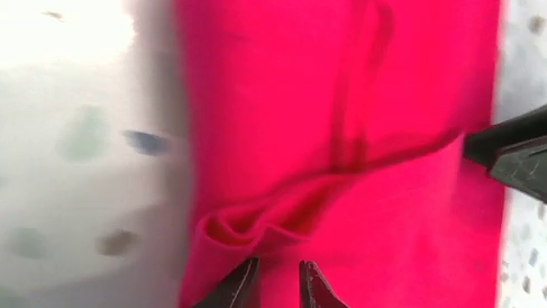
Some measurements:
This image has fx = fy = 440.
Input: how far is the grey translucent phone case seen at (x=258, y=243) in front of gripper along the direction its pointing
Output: not in the image
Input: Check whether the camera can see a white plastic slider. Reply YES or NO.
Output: NO
Input: Where in the image can you see the red cloth?
Output: (x=385, y=57)
